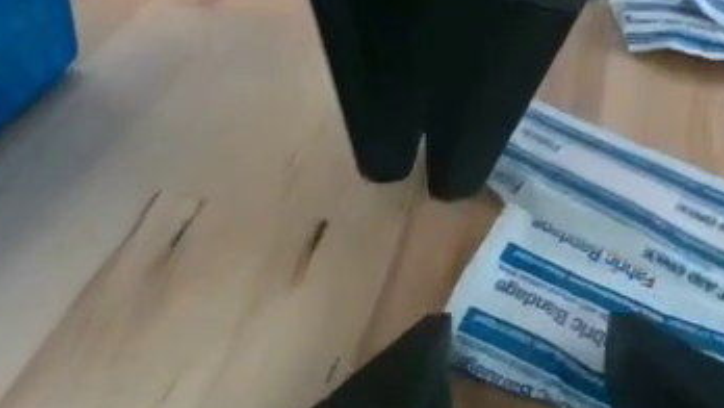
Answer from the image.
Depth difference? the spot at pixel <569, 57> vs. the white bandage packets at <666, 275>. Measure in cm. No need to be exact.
5
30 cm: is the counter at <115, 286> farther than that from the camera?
No.
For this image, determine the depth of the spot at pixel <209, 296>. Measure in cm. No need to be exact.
13
